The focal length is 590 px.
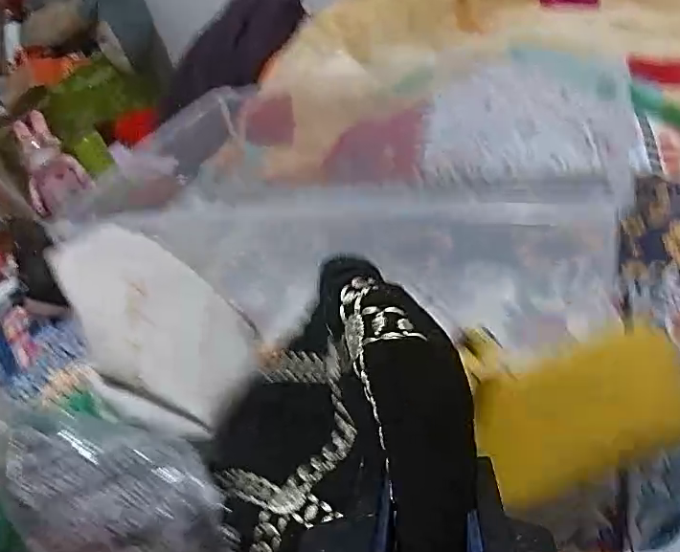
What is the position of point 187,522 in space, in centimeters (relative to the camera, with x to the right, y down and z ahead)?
(-4.5, 6.9, 15.6)

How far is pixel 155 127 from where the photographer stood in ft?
3.300

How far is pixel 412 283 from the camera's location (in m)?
0.205

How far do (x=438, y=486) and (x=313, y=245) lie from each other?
0.414 feet

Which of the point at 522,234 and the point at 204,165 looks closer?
the point at 522,234

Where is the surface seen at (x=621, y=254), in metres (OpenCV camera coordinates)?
(0.126, -0.011, 0.247)

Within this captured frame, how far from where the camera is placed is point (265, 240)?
8.56 inches

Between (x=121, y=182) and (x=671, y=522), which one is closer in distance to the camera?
(x=671, y=522)

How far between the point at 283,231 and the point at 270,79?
2.380 feet

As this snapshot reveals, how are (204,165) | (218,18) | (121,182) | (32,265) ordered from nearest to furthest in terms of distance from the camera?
(121,182)
(204,165)
(32,265)
(218,18)

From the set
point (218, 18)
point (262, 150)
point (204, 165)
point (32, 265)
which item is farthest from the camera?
point (218, 18)

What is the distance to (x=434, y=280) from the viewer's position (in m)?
0.200

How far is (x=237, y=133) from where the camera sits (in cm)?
38.1

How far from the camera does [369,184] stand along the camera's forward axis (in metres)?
0.373

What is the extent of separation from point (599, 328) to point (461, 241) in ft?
0.187

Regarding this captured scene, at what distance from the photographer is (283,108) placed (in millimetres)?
363

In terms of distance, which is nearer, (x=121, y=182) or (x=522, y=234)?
(x=522, y=234)

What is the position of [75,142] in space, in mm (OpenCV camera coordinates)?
(-562, -289, 1143)

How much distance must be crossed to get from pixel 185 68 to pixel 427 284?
3.117 feet

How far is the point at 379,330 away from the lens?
104 millimetres

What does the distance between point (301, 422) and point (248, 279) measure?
10.0cm

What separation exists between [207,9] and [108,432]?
1845 millimetres

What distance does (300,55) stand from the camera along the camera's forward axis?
881mm
